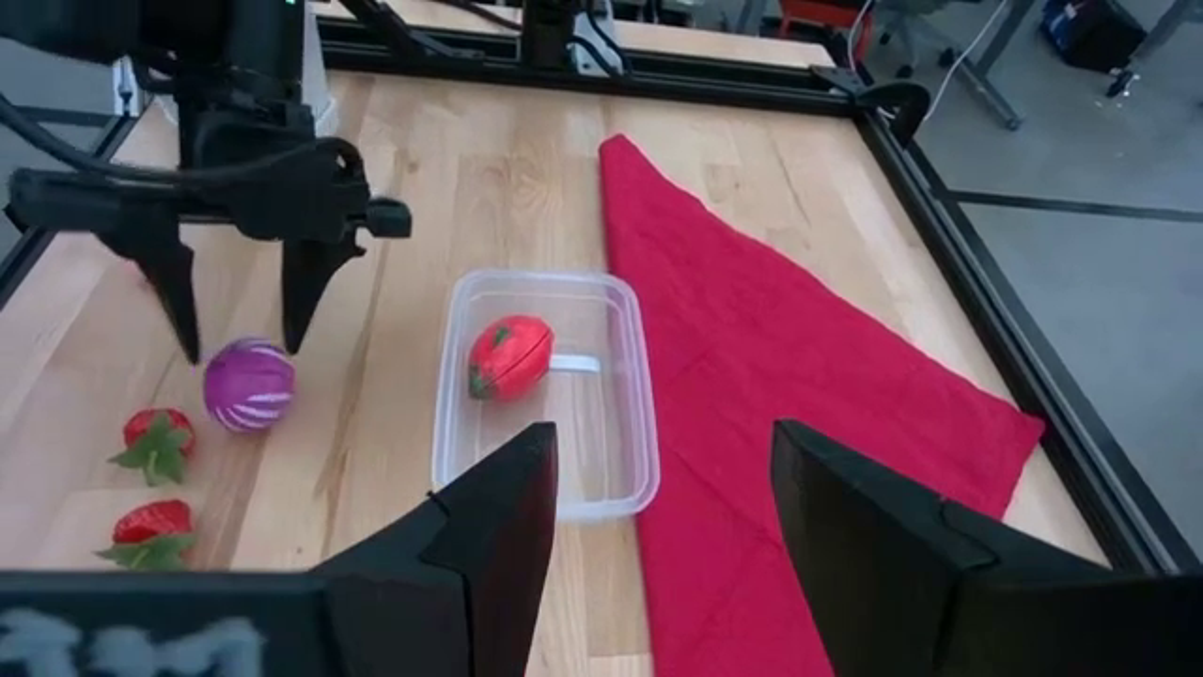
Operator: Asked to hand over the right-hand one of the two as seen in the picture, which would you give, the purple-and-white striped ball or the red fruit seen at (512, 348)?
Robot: The red fruit
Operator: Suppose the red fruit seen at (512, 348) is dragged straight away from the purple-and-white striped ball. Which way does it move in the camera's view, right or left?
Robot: Right
